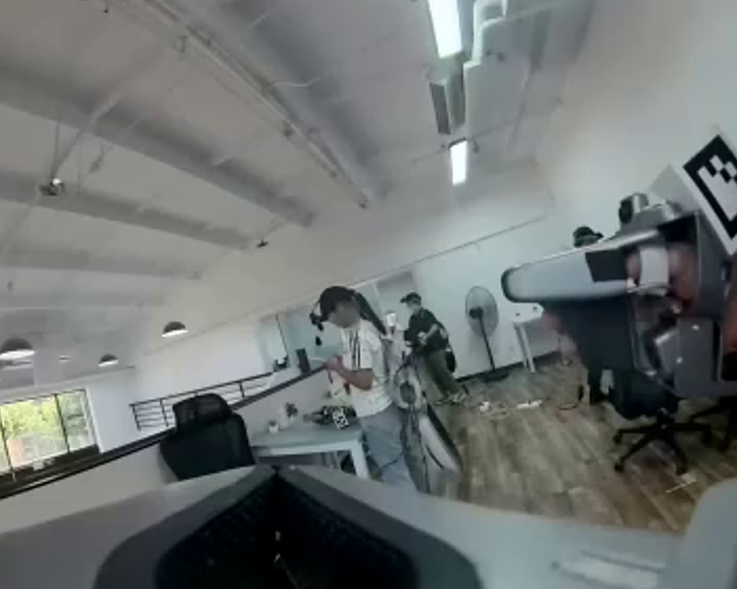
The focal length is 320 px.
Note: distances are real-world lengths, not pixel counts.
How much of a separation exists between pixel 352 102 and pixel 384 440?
323.5cm

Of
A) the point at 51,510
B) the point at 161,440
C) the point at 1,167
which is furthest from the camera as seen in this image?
the point at 1,167

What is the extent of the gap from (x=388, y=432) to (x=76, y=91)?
3457 millimetres

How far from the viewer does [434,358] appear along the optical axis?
4369mm

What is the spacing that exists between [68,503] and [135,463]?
362 millimetres

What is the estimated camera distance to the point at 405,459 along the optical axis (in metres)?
1.624

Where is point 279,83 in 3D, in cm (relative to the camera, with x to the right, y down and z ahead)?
(-65.8, -180.3, 235.4)

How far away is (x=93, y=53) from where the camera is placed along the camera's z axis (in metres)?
1.506

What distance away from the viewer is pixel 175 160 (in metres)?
2.817

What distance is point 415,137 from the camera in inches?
165.29

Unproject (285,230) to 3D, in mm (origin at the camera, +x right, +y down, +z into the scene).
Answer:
(-1405, -1136, 5332)

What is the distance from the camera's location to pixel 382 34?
2406 millimetres

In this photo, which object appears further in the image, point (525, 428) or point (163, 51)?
point (525, 428)

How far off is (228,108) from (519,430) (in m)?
4.229

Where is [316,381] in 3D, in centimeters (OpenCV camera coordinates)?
(-47.7, 84.4, 295.8)

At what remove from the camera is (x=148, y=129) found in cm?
245.5

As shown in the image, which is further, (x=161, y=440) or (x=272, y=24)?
(x=272, y=24)

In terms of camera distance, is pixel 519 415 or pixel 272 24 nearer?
pixel 272 24

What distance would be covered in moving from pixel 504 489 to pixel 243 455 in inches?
72.88

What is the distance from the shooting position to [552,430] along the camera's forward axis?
9.033 ft

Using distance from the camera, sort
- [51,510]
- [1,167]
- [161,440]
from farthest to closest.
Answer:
1. [1,167]
2. [161,440]
3. [51,510]

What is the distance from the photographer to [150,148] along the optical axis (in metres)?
2.507

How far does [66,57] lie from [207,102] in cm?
131.6
